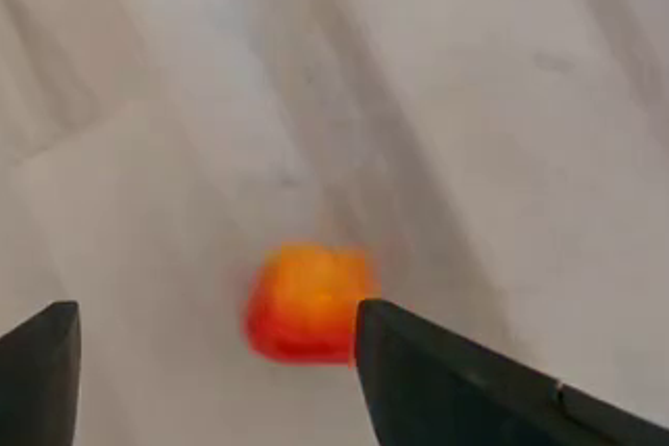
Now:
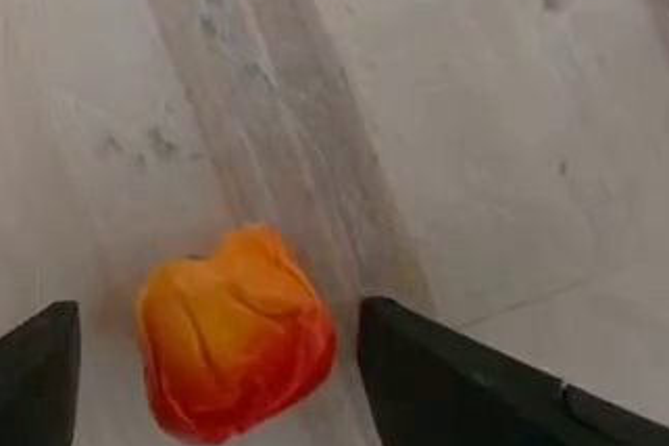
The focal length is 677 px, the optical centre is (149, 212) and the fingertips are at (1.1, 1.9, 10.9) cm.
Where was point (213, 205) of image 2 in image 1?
[323, 215]
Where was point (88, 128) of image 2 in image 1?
[232, 172]
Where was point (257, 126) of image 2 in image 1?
[351, 161]
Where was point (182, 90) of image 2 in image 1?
[297, 144]
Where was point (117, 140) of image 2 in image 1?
[253, 179]
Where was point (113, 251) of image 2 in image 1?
[253, 248]
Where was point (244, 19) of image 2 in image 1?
[338, 91]
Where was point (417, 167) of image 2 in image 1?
[465, 181]
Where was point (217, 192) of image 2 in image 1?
[325, 206]
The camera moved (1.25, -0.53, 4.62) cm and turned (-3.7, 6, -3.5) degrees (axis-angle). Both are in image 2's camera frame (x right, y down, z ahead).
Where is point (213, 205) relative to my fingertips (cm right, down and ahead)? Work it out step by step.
In image 1: (323, 215)
Lens distortion: small
With the camera's turn undone = (323, 215) rotated by (3.7, -6, 3.5) degrees = (250, 180)
Disparity in x = 250 - 213 = 37 px
Pixels from centre = 250 - 149 = 101 px
Depth = (focal length * move right - pixels from centre * move ahead) / disparity = (677 * 1.25 - 101 * 4.62) / 37 = (846.25 - 466.62) / 37 = 379.63 / 37 = 10.3 cm
Right of the camera = (x - centre x) * depth / focal length = (213 - 149) * 10.3 / 677 = 1.0 cm
Down from the camera = (y - centre y) * depth / focal length = (205 - 212) * 10.3 / 677 = -0.1 cm
From the fingertips = (right, down, depth) - fingertips = (1.0, -0.1, 10.3) - (1.1, 1.9, 10.9) = (-0.1, -2.0, -0.6) cm
Between the fingers? no
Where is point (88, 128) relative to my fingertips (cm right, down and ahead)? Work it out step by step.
In image 1: (232, 172)
Lens distortion: small
With the camera's turn undone = (232, 172) rotated by (3.7, -6, 3.5) degrees = (165, 131)
Disparity in x = 165 - 88 = 77 px
Pixels from centre = 165 - 149 = 16 px
Depth = (focal length * move right - pixels from centre * move ahead) / disparity = (677 * 1.25 - 16 * 4.62) / 77 = (846.25 - 73.92) / 77 = 772.33 / 77 = 10.0 cm
Right of the camera = (x - centre x) * depth / focal length = (88 - 149) * 10.0 / 677 = -0.9 cm
Down from the camera = (y - centre y) * depth / focal length = (128 - 212) * 10.0 / 677 = -1.2 cm
From the fingertips = (right, down, depth) - fingertips = (-0.9, -1.2, 10.0) - (1.1, 1.9, 10.9) = (-2.0, -3.1, -0.9) cm
Between the fingers? no
